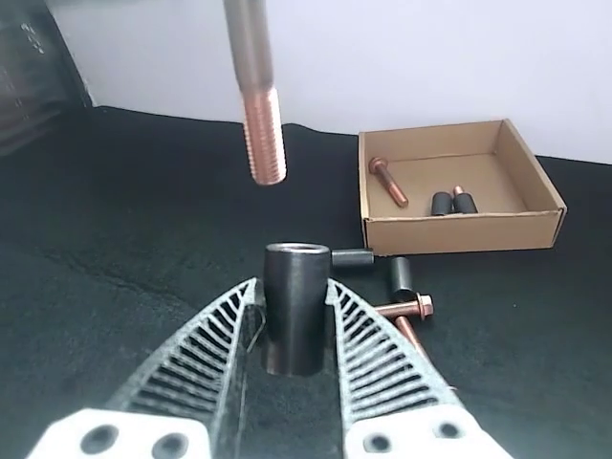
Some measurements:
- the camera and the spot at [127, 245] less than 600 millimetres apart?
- Yes
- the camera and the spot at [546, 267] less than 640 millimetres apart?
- Yes
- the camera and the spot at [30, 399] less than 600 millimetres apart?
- Yes
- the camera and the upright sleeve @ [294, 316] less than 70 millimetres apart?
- No
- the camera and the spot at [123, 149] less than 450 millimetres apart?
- No
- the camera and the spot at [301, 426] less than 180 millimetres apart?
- No
